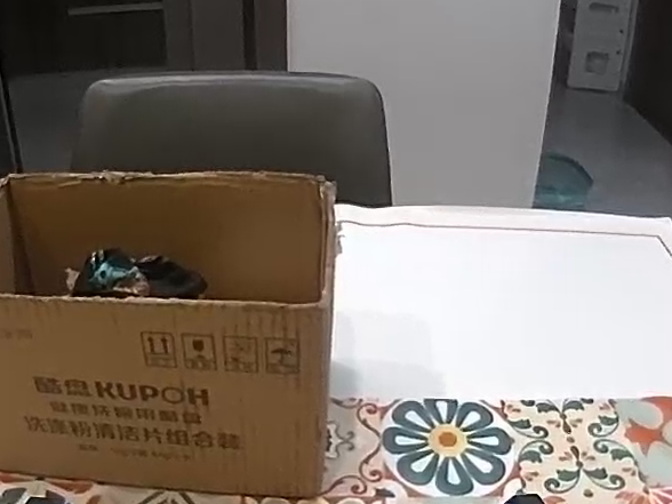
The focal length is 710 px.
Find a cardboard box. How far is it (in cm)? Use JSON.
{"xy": [166, 394], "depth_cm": 38.1}
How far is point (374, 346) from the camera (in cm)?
55.5
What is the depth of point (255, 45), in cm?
145.0
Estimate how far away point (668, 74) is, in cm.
281.3
